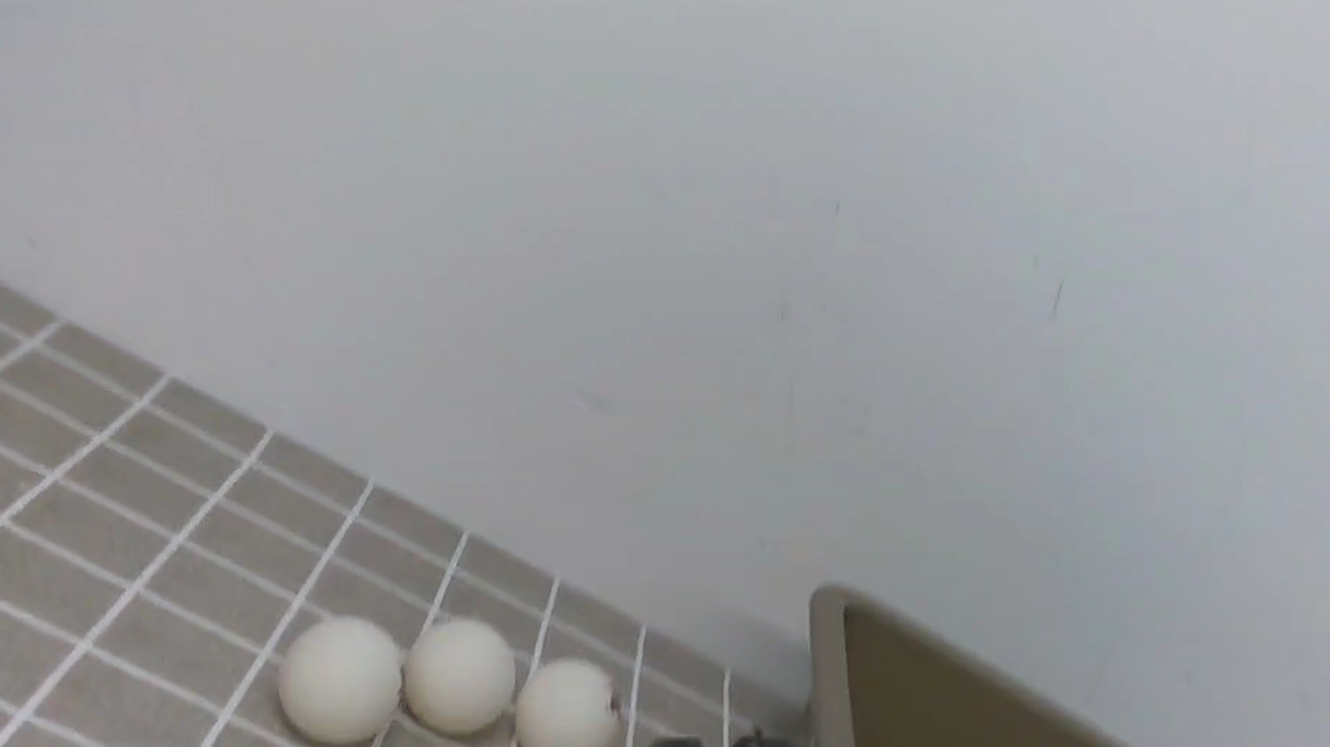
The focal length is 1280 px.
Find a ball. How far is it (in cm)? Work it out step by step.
Pixel: (339, 670)
Opposite edges: (339, 617), (339, 743)
Span in the image = 743 - 617 = 126 px
Actual span ≈ 4.3 cm
Depth = focal length * actual span / span in the image = 1280 * 4.3 / 126 = 43.7 cm
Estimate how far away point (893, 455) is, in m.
0.588
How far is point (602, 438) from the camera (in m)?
0.585
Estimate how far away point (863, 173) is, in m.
0.535
